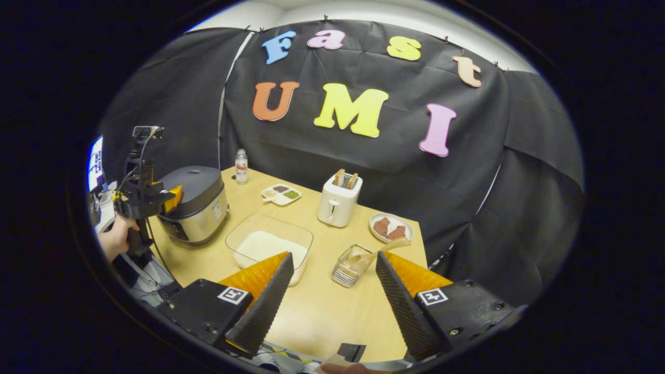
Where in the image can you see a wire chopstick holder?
(349, 274)

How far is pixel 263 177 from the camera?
92.2 centimetres

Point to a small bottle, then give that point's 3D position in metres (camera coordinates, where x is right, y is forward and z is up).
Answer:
[240,167], at (-0.458, 0.708, 0.127)

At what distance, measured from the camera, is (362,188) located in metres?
0.910

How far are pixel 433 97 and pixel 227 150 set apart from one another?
130.0 centimetres

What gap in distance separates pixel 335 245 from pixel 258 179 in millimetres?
627

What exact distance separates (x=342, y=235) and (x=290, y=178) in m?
0.557

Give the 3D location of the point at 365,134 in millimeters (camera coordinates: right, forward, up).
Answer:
(156, 811, 324)

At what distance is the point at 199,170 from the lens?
439 millimetres

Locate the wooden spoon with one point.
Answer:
[382, 248]

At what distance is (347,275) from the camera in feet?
1.232

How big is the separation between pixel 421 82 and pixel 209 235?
1.201 m

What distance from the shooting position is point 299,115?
0.835 m

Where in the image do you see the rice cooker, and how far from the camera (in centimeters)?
(195, 205), 32.8 centimeters

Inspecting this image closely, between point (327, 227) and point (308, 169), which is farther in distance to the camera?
point (308, 169)

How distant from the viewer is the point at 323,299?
1.107 ft

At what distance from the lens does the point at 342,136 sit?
83.6cm

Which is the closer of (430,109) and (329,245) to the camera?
(329,245)

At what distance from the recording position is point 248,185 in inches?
31.26

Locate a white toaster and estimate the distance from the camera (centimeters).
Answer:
[337,205], 59.4 centimeters

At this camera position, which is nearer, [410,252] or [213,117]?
[410,252]

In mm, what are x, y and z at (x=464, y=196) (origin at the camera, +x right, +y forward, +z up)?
(746, 753, -38)
